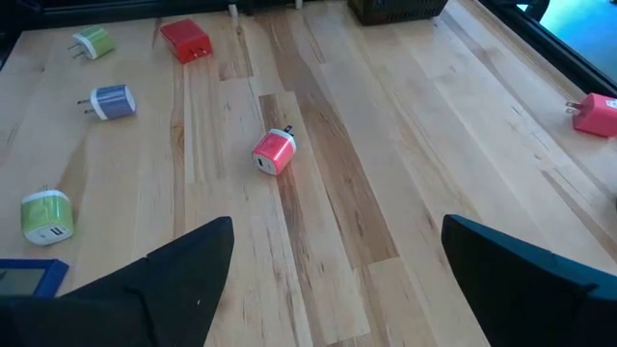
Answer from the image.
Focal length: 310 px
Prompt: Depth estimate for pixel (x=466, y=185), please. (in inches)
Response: around 12.2 in

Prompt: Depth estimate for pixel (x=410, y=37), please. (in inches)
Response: around 18.3 in

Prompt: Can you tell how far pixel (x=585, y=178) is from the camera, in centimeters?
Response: around 31.6 cm

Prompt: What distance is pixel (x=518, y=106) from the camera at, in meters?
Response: around 0.378 m

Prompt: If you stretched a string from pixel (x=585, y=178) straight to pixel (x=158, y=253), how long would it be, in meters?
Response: around 0.394 m

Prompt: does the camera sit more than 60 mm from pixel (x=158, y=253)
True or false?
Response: true

